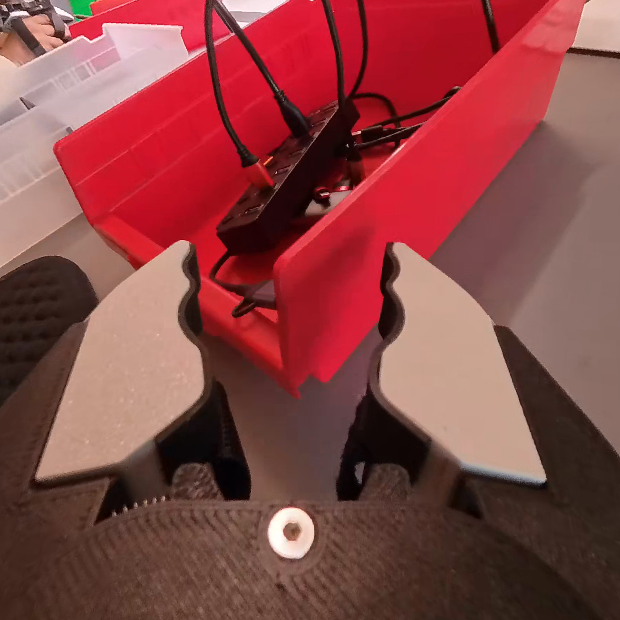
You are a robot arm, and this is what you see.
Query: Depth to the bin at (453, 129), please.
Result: Approximately 6.2 inches.
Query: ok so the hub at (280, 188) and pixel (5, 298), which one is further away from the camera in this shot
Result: Pixel (5, 298).
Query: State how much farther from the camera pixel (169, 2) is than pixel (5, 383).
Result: Approximately 14.7 inches.
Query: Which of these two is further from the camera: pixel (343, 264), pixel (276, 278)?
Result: Pixel (343, 264).
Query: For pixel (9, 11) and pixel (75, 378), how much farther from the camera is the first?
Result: Approximately 22.1 inches.
